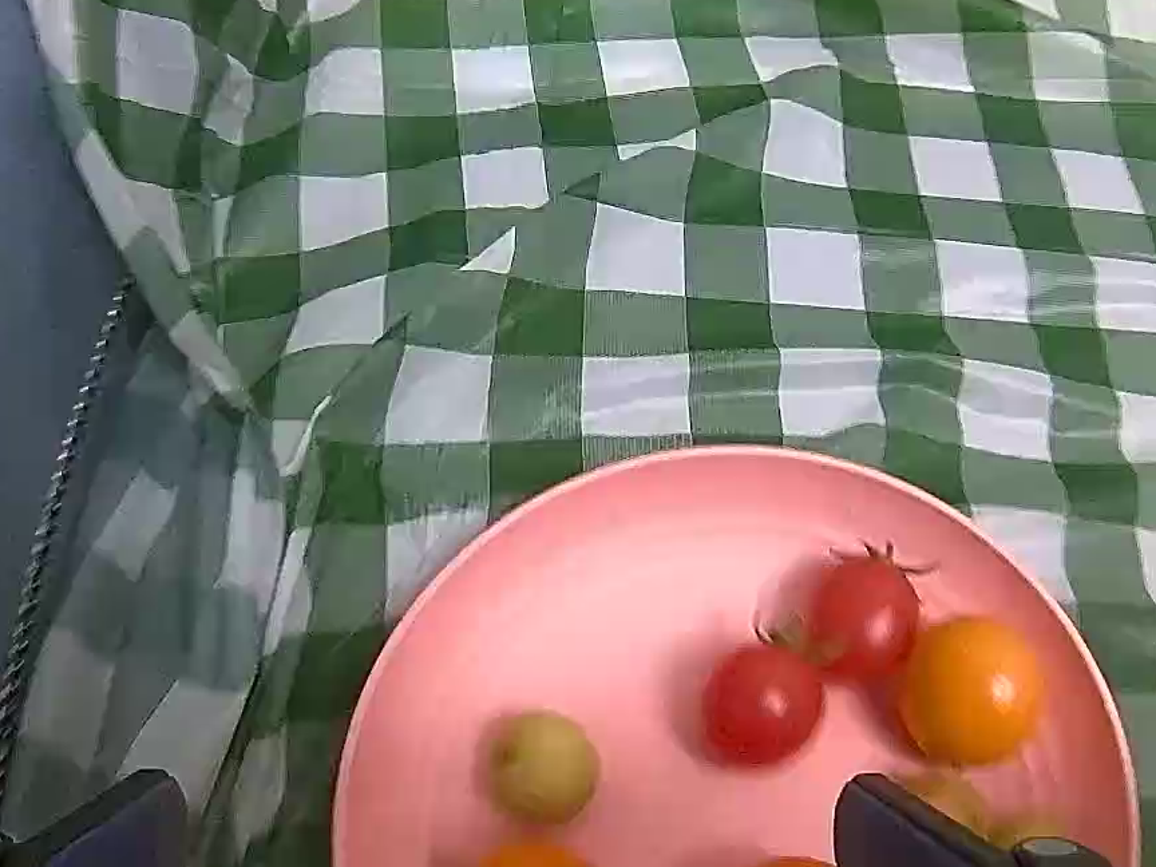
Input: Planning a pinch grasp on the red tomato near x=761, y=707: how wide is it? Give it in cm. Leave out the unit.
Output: 2.9
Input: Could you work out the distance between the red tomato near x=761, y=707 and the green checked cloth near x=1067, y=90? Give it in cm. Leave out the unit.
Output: 29.9
